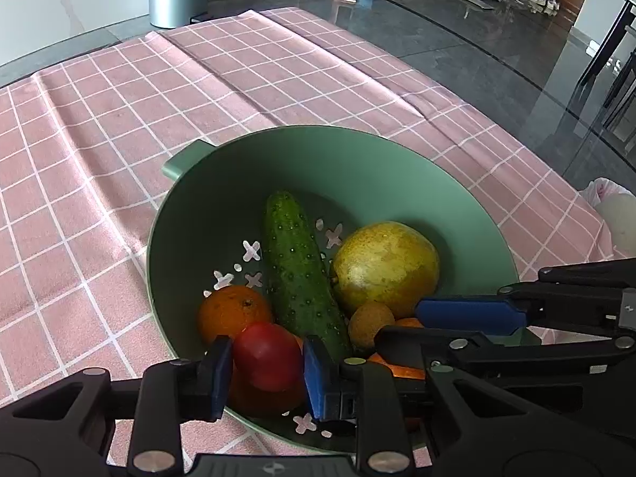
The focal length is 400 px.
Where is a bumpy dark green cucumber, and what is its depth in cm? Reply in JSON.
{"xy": [304, 304], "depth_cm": 21.7}
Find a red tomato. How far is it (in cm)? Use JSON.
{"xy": [266, 353], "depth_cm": 13.9}
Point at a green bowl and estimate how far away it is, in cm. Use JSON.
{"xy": [352, 179], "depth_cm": 27.0}
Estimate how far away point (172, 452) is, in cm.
6.3
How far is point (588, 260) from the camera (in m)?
0.316
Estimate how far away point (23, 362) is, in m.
0.214
